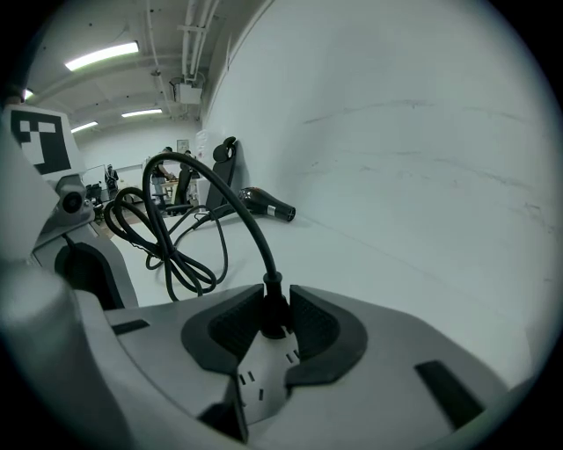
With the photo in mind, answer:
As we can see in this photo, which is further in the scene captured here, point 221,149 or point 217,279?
point 221,149

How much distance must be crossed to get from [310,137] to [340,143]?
11.4cm

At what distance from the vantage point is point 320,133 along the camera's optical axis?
0.326 metres

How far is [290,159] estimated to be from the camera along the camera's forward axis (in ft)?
1.477

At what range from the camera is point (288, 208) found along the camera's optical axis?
37.5 cm

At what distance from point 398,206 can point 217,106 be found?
2291 mm

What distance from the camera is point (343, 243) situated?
0.280 metres

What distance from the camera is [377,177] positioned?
23.4cm

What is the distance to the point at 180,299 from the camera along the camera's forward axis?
5.54 inches

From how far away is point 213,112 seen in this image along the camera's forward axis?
1.735 m

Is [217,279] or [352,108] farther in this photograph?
[352,108]

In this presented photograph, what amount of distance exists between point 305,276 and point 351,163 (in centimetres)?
27.0

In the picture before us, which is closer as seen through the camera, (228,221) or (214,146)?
(228,221)

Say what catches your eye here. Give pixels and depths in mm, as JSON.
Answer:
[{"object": "plug", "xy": [274, 316], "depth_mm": 96}]

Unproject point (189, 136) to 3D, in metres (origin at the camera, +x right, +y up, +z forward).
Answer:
(-3.023, 2.844, 3.416)

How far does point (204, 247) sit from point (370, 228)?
1.199 ft

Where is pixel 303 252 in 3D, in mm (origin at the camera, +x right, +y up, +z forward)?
(43, -59, 251)

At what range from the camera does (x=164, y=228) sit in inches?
4.27
